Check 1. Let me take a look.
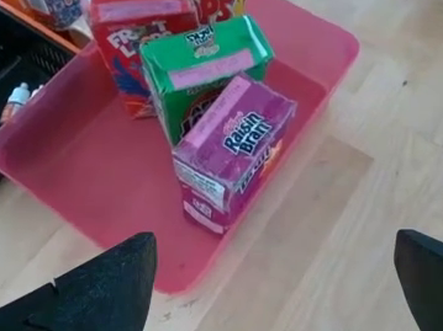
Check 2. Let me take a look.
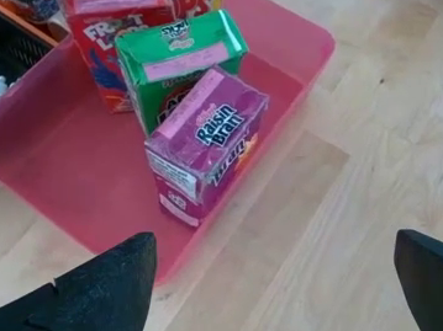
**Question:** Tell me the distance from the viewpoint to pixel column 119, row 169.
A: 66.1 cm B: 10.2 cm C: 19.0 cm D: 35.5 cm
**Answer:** D

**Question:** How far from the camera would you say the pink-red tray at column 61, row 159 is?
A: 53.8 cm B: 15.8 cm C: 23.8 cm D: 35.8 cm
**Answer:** D

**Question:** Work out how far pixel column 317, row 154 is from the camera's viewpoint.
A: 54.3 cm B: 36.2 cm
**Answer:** B

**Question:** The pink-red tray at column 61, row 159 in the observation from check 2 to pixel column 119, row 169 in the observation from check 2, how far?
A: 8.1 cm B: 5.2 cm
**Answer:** B

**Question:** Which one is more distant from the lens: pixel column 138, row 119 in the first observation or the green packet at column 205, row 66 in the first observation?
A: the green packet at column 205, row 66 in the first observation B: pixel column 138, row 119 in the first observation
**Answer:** B

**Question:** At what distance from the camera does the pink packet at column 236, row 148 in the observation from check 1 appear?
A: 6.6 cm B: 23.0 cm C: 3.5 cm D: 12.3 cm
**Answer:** B

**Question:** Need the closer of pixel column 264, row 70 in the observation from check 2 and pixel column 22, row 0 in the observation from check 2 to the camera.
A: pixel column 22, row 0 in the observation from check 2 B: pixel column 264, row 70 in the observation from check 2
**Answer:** A

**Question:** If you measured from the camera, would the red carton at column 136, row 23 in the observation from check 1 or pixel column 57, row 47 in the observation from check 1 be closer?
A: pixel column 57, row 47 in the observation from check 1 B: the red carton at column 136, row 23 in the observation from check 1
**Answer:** B

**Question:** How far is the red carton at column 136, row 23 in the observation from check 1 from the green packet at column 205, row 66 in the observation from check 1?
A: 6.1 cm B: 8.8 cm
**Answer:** A

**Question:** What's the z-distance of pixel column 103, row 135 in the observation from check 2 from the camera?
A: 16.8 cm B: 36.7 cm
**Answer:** B

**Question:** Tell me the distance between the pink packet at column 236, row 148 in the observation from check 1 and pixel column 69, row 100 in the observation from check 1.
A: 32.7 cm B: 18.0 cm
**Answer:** B

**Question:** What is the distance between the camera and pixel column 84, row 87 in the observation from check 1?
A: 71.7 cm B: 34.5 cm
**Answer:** B

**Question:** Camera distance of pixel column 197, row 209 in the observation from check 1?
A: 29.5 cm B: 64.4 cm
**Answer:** A

